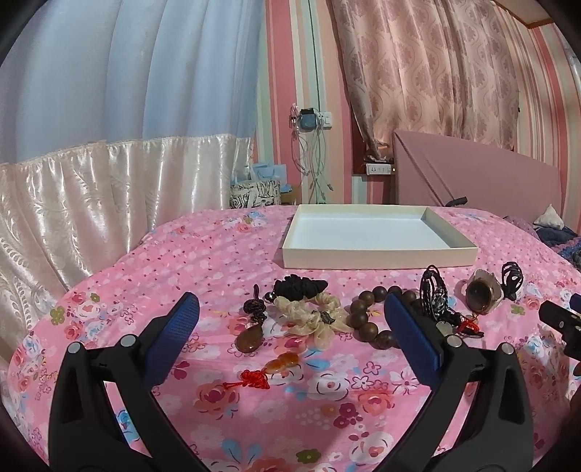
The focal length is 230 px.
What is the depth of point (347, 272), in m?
0.315
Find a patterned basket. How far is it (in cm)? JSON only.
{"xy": [256, 194], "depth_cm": 87.9}
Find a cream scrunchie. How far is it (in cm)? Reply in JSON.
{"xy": [309, 316], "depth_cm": 19.9}
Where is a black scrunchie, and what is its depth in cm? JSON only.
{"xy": [300, 287], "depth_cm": 25.0}
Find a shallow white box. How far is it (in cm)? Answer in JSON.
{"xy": [378, 254], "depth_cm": 30.2}
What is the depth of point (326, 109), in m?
1.090
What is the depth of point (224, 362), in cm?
17.3
